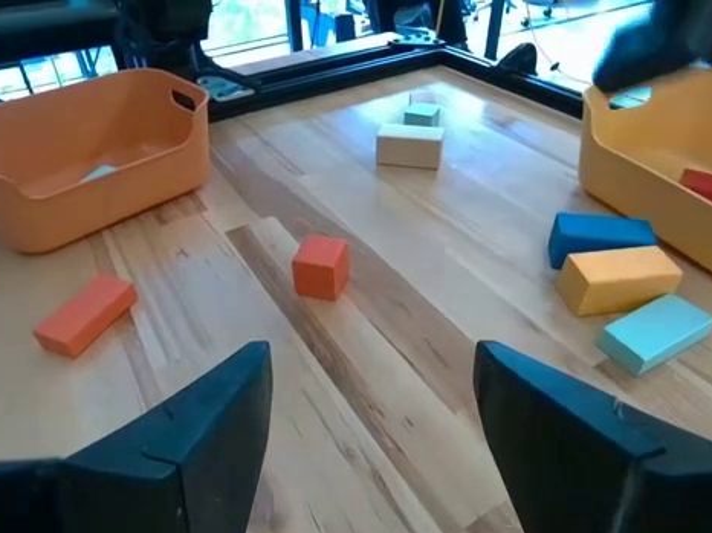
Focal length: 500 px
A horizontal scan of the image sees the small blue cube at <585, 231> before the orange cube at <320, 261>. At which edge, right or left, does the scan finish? left
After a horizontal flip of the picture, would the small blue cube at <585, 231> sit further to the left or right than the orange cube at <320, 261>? left
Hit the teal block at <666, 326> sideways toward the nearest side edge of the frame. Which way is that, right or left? right
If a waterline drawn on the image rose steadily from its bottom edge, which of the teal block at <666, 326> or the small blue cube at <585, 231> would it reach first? the teal block
